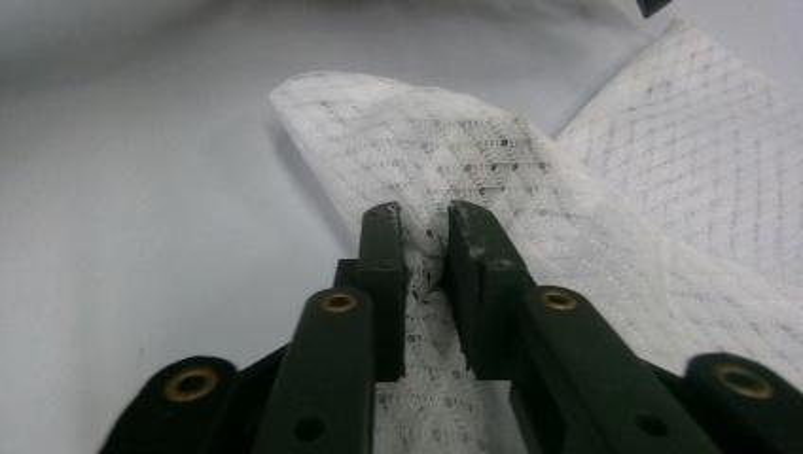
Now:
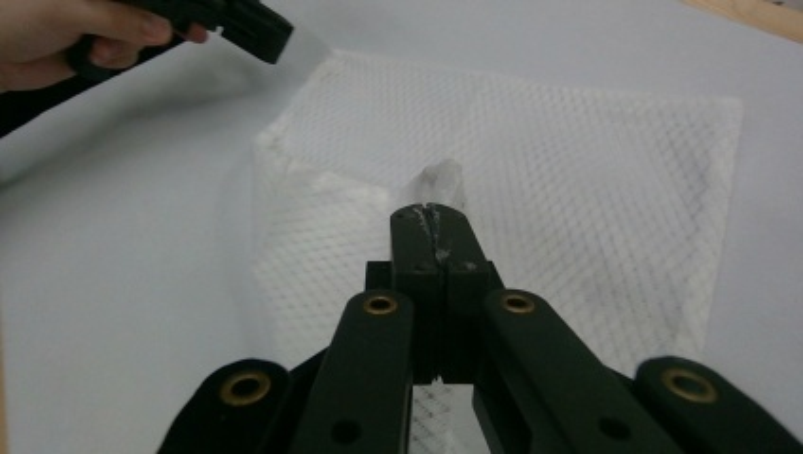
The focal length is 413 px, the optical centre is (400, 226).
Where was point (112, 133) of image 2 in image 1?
[93, 81]
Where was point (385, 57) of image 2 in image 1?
[769, 82]
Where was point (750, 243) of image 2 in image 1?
out of view
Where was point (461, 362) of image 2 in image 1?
on the gripper
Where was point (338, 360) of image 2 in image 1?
on the gripper
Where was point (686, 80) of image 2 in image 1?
out of view
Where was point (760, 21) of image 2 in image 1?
out of view
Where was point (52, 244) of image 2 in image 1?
out of view
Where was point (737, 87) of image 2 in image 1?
out of view
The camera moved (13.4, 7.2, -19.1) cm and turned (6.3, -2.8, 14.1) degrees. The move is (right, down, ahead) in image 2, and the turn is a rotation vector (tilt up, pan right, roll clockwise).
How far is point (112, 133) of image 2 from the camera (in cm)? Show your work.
In image 1: (93, 81)
Lens distortion: small
Corrected for the turn = (93, 81) rotated by (-6.3, 2.8, -14.1) degrees = (110, 205)
Disparity in y = 205 − 133 = 72 px
Pixels from centre = 205 − 226 = -21 px
Depth = (focal length × move down − pixels from centre × move ahead) ÷ disparity = (413 × 7.2 − (-21) × (-19.1)) ÷ 72 = (2973.6 − 401.1) ÷ 72 = 2572.5 ÷ 72 = 35.7 cm
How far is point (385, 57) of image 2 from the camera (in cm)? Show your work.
In image 1: (769, 82)
Lens distortion: small
Corrected for the turn = (769, 82) rotated by (-6.3, 2.8, -14.1) degrees = (748, 39)
Disparity in x = 748 − 385 = 363 px
Pixels from centre = 748 − 400 = 348 px
Depth = (focal length × move right − pixels from centre × move ahead) ÷ disparity = (413 × 13.4 − 348 × (-19.1)) ÷ 363 = (5534.2 − (-6646.8)) ÷ 363 = 12181 ÷ 363 = 33.6 cm
